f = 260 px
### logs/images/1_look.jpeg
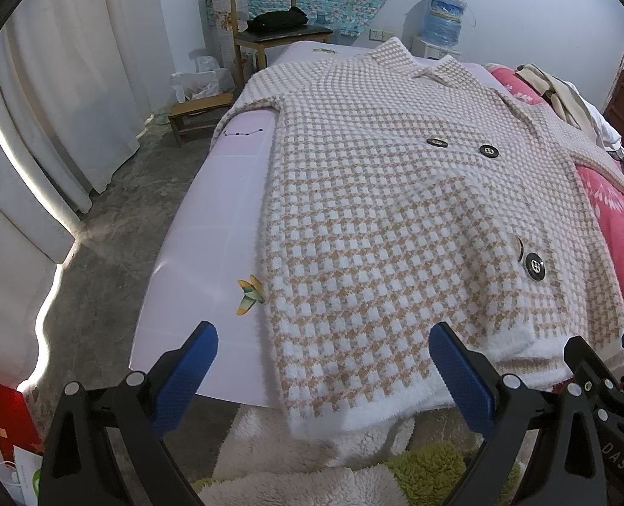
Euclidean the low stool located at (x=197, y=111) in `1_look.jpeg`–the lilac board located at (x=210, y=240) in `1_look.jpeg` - 97.2 centimetres
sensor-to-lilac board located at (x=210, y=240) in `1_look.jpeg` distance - 20.8 centimetres
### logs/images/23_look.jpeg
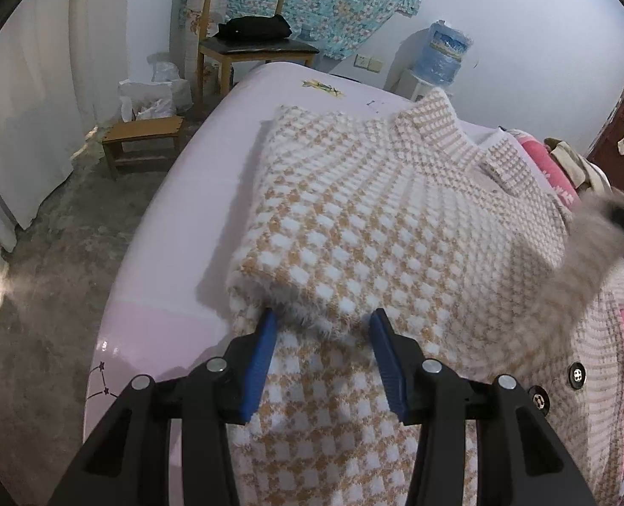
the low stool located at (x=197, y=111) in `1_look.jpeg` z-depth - 88.5 centimetres
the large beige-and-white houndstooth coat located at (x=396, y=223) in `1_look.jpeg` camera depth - 19.6 centimetres
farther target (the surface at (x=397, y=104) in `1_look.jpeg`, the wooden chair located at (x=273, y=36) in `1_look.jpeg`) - The wooden chair located at (x=273, y=36) in `1_look.jpeg`
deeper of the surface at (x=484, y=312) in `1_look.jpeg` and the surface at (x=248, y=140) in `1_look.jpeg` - The surface at (x=248, y=140) in `1_look.jpeg`
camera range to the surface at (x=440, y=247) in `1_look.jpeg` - 18.0 centimetres
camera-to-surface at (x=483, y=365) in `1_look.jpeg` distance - 6.8 centimetres
